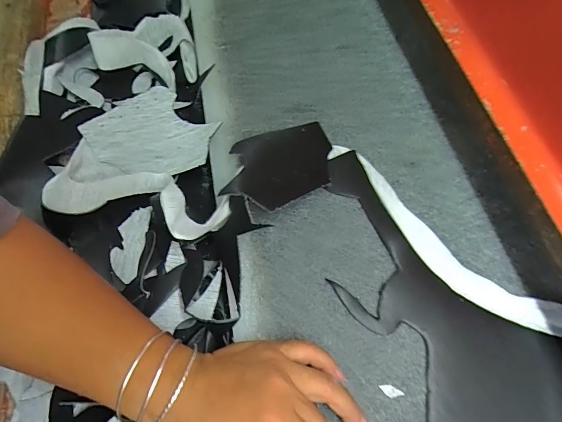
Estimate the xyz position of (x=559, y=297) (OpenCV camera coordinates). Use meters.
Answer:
(0.244, 0.075, 0.307)

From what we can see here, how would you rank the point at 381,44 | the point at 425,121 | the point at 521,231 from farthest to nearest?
1. the point at 381,44
2. the point at 425,121
3. the point at 521,231

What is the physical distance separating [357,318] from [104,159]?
0.30 metres

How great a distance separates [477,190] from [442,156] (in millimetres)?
50

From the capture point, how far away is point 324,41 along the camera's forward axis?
0.43 metres

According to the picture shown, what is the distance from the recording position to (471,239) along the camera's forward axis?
1.099ft

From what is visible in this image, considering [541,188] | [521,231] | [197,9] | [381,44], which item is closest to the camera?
[541,188]

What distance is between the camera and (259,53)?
1.409ft

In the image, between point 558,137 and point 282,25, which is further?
point 282,25

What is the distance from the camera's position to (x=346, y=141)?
380 millimetres

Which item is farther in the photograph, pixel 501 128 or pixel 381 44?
pixel 381 44

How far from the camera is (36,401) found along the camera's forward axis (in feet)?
0.90

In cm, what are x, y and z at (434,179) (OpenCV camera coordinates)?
(15.9, -3.2, 36.4)

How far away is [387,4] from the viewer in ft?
1.56

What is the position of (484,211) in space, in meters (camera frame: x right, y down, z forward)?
(0.203, 0.001, 0.350)

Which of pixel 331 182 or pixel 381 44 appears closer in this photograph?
pixel 331 182

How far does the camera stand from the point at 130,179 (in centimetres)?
34.6

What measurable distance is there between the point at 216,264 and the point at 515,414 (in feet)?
0.89

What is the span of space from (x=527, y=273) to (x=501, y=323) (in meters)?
0.06

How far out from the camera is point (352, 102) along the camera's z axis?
403 mm

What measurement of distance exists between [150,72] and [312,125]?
0.21 m

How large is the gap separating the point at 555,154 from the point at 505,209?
7.5 cm

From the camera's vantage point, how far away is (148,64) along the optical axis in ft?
1.37
